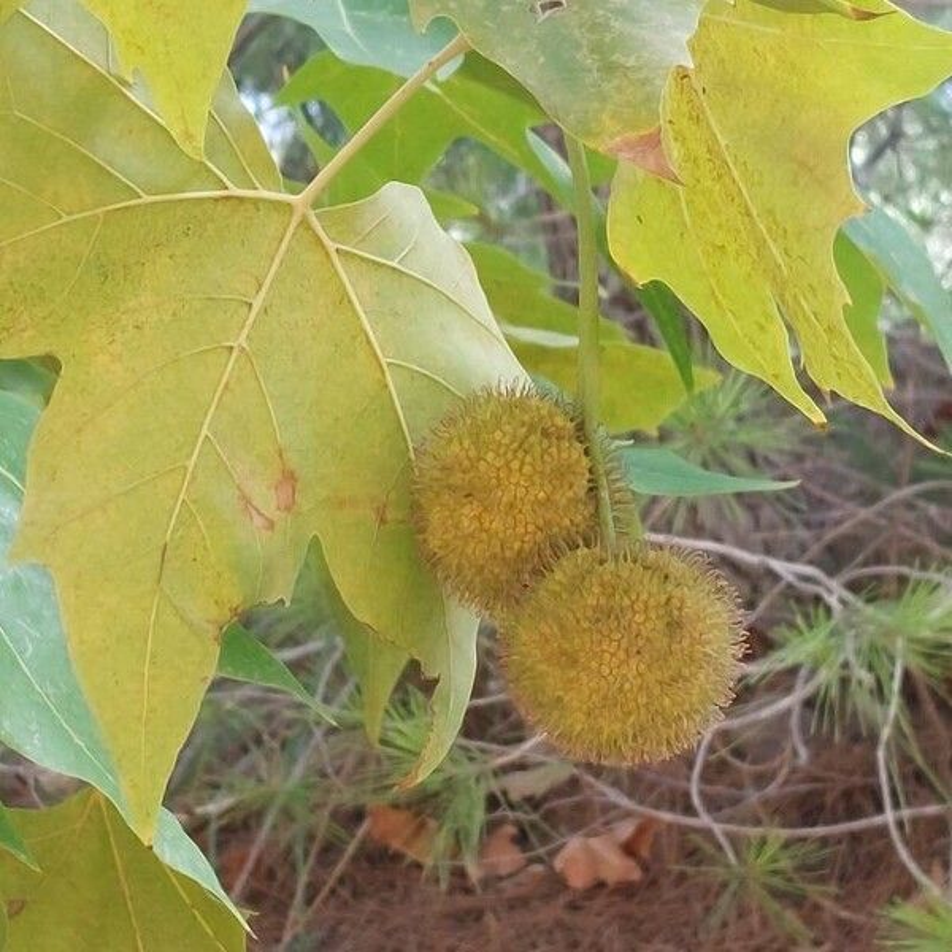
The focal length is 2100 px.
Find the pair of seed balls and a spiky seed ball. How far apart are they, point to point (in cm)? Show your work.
Pair of seed balls: at (567, 587), depth ≈ 24.6 cm
Spiky seed ball: at (624, 652), depth ≈ 24.8 cm
Difference in the image plane ≈ 1.0 cm
Depth difference = 24.8 - 24.6 = 0.2 cm
Total distance = √(difference in the image plane² + depth difference²) = √(1.0² + 0.2²) = 1.0 cm
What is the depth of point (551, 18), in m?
0.205
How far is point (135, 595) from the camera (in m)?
0.234
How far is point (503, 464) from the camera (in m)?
0.248
